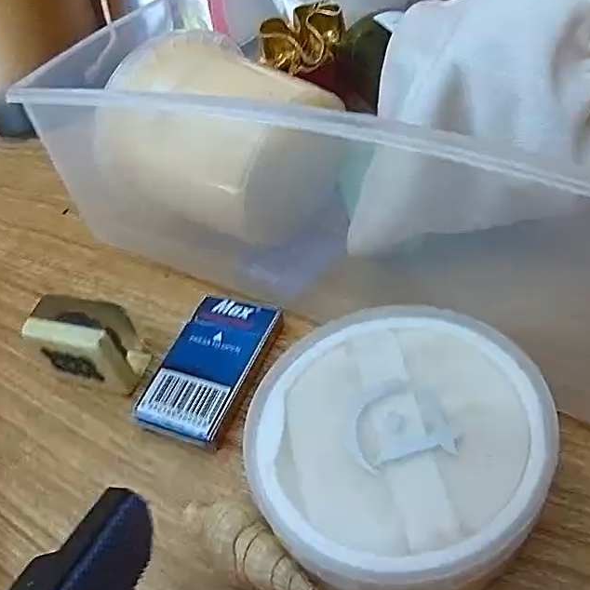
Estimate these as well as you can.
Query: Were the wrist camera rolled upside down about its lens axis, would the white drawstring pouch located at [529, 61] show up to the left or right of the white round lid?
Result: Left.
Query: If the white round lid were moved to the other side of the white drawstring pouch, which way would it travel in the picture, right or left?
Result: Right.
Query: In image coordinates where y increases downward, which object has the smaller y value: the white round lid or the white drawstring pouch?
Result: The white drawstring pouch.
